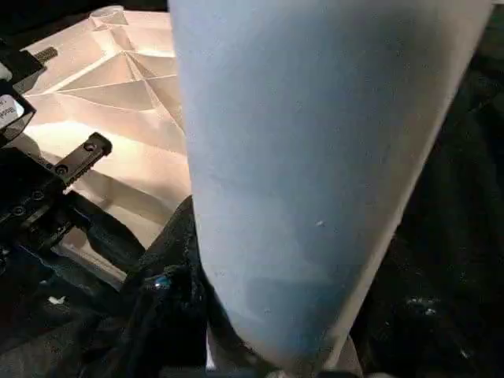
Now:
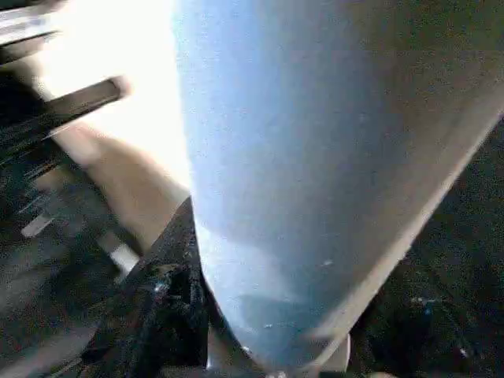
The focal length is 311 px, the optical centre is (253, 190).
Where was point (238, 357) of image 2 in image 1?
on the gripper
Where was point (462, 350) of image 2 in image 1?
on the gripper
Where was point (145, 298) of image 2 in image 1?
on the gripper
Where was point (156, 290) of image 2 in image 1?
on the gripper
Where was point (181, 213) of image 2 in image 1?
on the gripper
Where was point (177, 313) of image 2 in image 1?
on the gripper
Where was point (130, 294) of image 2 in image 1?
on the gripper
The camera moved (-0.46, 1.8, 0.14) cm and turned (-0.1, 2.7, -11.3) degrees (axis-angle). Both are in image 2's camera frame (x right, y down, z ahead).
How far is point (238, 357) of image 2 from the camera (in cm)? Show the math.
In image 1: it moves with the camera, so can't triangulate
Depth by eye ≈ 8.8 cm
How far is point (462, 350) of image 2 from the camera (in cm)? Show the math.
In image 1: it moves with the camera, so can't triangulate
Depth by eye ≈ 5.7 cm
